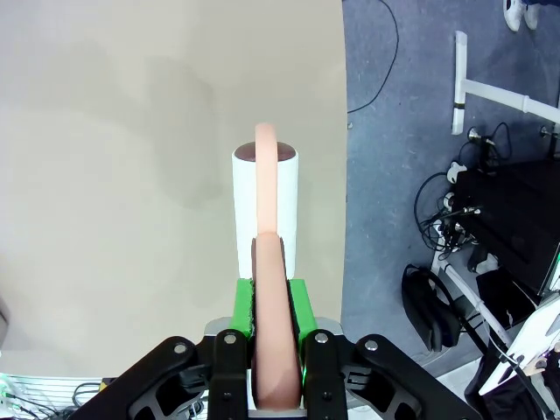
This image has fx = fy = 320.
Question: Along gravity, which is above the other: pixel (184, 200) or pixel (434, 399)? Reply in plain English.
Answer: The one that's higher is pixel (434, 399).

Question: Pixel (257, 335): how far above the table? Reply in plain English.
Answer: Pixel (257, 335) is 20.9cm above the table.

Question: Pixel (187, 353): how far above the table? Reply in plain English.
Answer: Measured up from the table, pixel (187, 353) is at 22.3cm.

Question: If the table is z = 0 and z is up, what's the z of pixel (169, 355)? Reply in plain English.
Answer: Pixel (169, 355) is 22.4cm above the table.

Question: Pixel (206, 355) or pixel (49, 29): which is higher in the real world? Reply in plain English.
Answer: The one that's higher is pixel (206, 355).

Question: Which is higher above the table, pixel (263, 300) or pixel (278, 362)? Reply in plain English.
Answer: Of pixel (263, 300) and pixel (278, 362), pixel (278, 362) is higher.

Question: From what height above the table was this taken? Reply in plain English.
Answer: The lens's height over the table is 29.6cm.

